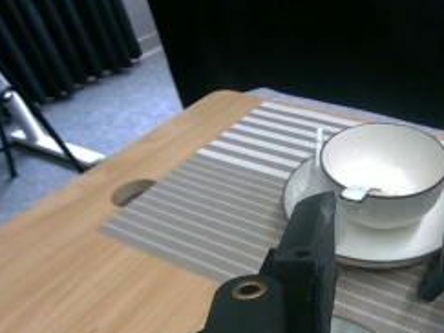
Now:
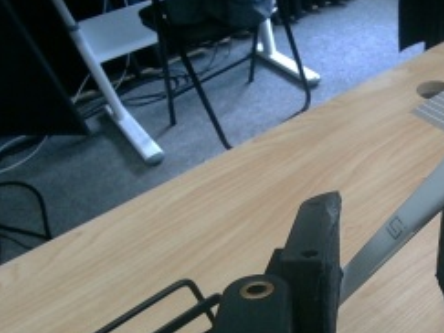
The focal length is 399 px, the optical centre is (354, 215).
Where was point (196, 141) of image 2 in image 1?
out of view
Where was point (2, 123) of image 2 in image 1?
out of view
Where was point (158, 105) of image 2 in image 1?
out of view
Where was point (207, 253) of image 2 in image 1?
out of view
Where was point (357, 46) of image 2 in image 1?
[147, 115]
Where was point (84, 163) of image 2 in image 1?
out of view
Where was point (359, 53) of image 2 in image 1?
[150, 122]
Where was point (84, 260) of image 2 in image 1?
out of view
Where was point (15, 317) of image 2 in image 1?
out of view
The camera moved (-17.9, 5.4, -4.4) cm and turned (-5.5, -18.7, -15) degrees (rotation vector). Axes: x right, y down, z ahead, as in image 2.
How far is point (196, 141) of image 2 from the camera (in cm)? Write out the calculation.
In image 1: out of view, so can't triangulate
Depth by eye ≈ 155.8 cm
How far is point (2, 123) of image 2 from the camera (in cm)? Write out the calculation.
In image 1: out of view, so can't triangulate
Depth by eye ≈ 138.4 cm
